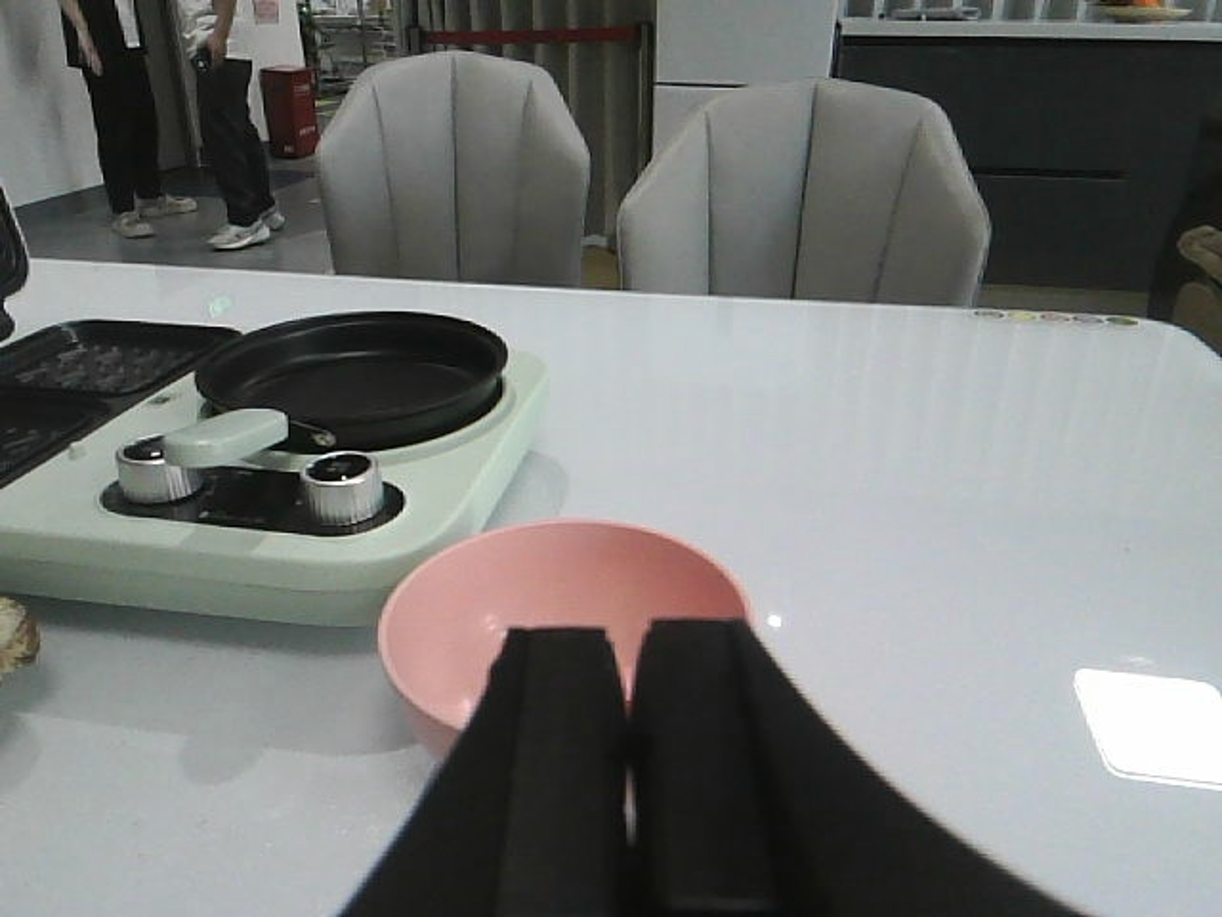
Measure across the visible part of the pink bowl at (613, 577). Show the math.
True span ≈ 13.0 cm
Opposite edges: (388, 671), (710, 558)
Span in the image = √((710 - 388)² + (671 - 558)²) = 341 px
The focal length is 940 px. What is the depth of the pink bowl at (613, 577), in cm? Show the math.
Depth = focal length · true span / span in the image = 940 · 13.0 / 341 = 35.8 cm
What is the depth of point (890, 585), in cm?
45.8
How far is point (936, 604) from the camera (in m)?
0.445
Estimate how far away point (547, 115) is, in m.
1.679
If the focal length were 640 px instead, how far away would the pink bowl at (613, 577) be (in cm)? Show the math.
Depth = focal length · true span / span in the image = 640 · 13.0 / 341 = 24.4 cm
